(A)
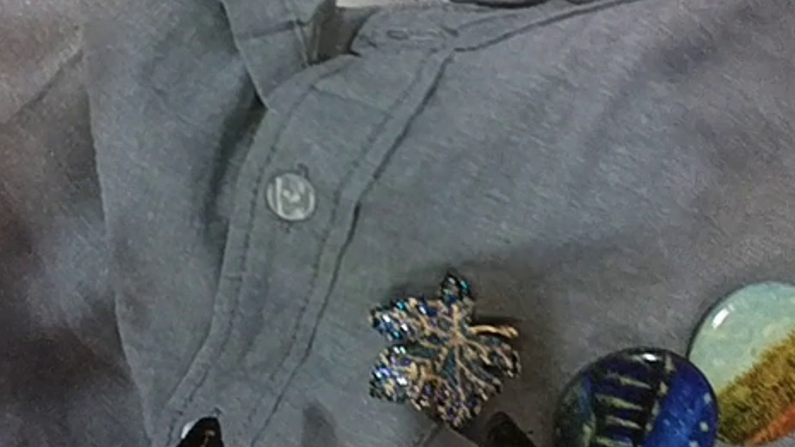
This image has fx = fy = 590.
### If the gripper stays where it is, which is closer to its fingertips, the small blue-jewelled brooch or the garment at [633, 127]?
the small blue-jewelled brooch

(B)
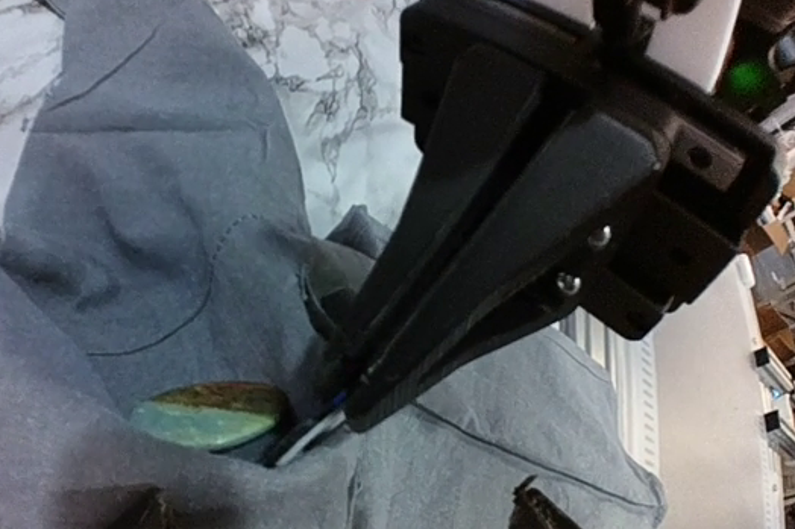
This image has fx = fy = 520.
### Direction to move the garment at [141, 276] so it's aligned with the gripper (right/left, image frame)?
right

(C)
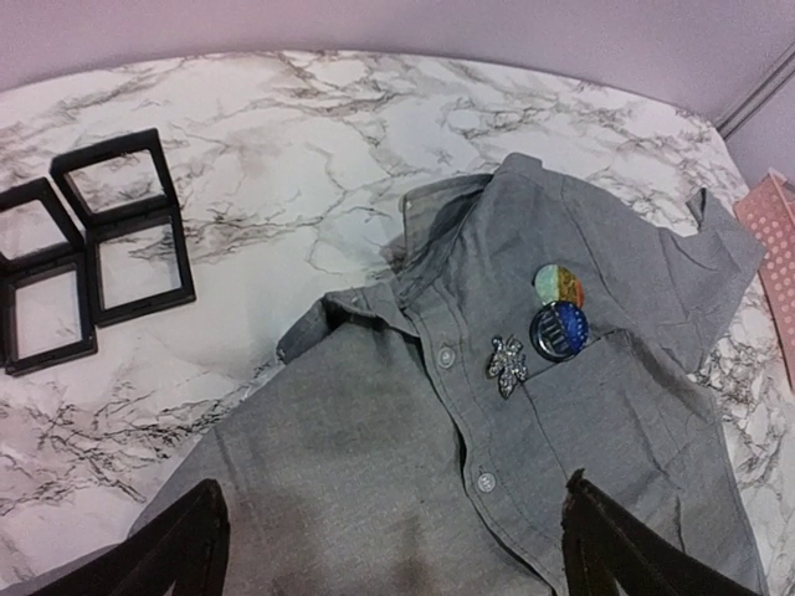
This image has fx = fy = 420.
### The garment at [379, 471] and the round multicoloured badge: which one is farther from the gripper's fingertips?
the round multicoloured badge

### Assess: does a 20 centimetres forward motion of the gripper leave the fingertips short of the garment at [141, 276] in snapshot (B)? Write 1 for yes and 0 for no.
0

